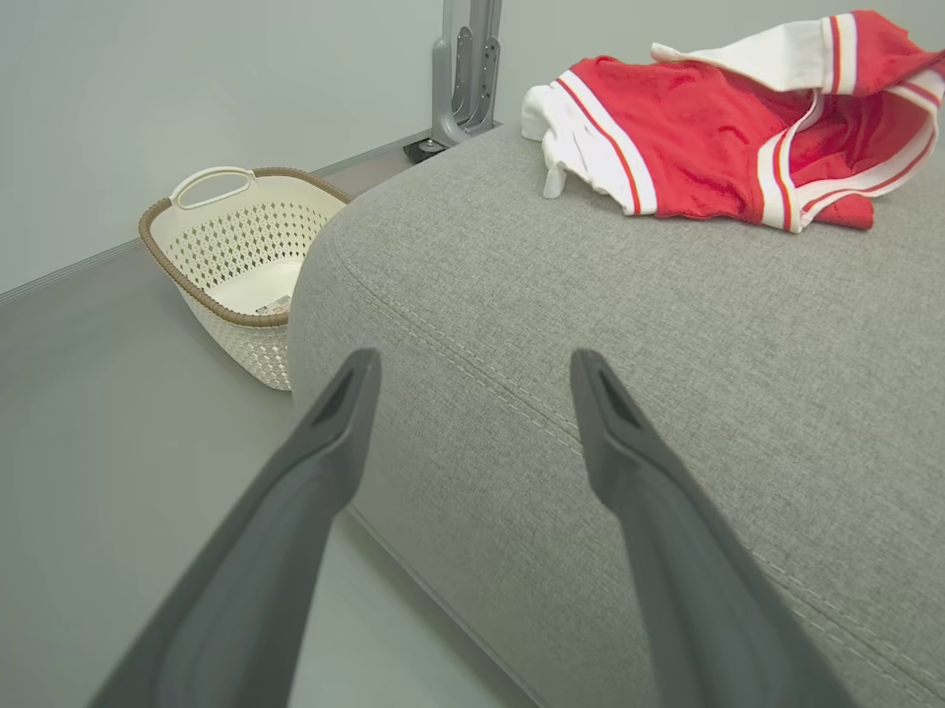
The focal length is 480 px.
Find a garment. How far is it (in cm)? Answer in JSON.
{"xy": [760, 131], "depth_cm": 28.3}
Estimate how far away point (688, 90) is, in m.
0.309
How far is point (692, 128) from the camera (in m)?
0.295
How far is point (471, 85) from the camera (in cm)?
97.9
